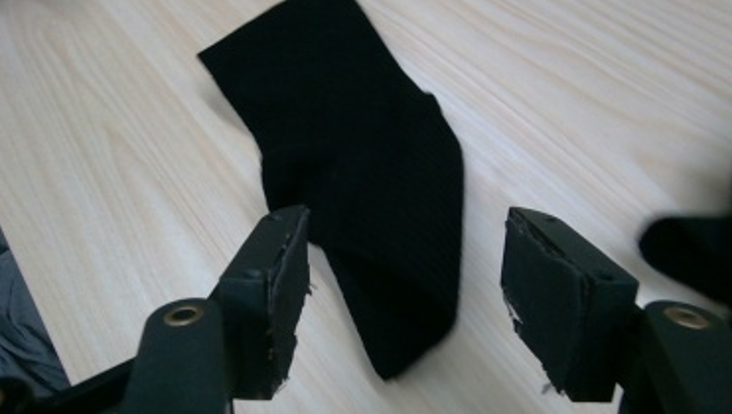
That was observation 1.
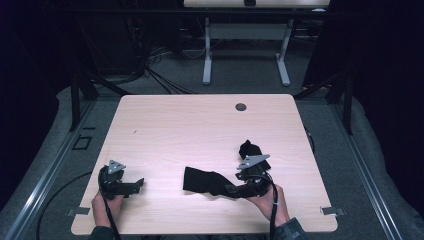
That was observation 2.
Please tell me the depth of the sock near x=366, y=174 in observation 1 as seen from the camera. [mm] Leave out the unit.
185

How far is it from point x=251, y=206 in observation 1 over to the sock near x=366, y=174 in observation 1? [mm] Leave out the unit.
56

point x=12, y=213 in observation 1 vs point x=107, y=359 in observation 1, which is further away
point x=12, y=213 in observation 1

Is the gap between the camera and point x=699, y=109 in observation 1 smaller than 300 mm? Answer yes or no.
Yes.

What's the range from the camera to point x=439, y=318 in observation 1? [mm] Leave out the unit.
163

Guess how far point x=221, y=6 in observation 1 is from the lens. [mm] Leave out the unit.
254

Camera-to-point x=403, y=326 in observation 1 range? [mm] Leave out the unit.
164

